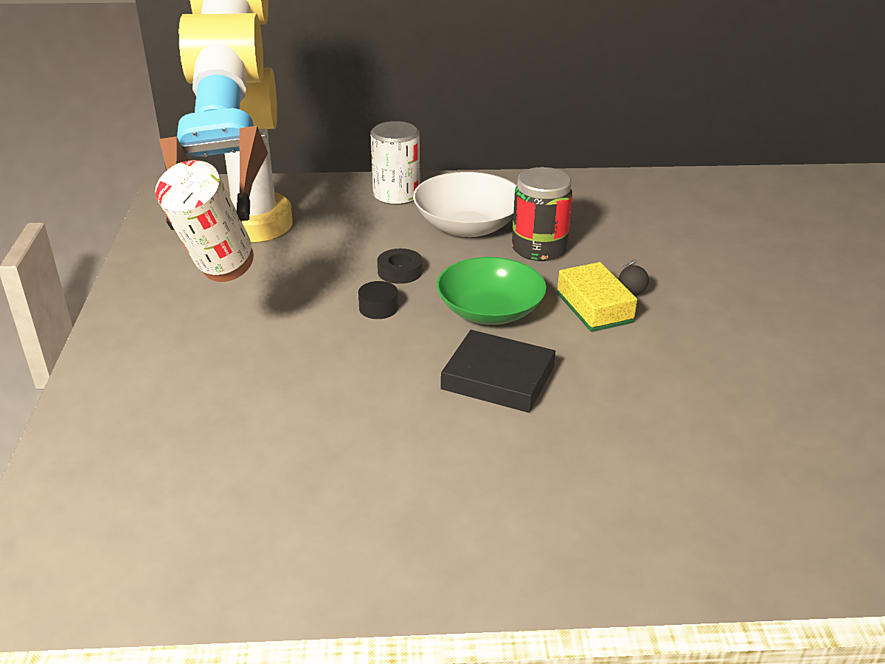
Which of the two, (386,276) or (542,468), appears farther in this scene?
(386,276)

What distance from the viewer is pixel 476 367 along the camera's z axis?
41.70 inches

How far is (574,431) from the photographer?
1008 mm

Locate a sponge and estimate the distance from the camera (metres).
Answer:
(597,296), 1.160 metres

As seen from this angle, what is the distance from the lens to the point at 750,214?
142.1 centimetres

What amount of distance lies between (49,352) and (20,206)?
1111 millimetres

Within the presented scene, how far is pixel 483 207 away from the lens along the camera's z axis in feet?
4.649

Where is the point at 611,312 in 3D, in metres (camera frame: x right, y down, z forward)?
(0.211, -0.024, 1.154)

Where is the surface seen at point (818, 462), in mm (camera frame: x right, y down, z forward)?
(394, 137, 971)

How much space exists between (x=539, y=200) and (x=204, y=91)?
453 mm

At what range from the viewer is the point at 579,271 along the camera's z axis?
1210 mm

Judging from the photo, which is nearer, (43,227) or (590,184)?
(590,184)

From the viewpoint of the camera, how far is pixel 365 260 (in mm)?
1302

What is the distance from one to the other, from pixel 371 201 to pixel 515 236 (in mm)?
269

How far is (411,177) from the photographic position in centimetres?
141.8

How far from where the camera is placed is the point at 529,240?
128.2 cm

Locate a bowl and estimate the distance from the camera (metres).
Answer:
[490, 289], 1.231 metres

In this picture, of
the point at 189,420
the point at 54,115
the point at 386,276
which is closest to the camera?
the point at 189,420

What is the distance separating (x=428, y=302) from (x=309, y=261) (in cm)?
19.6
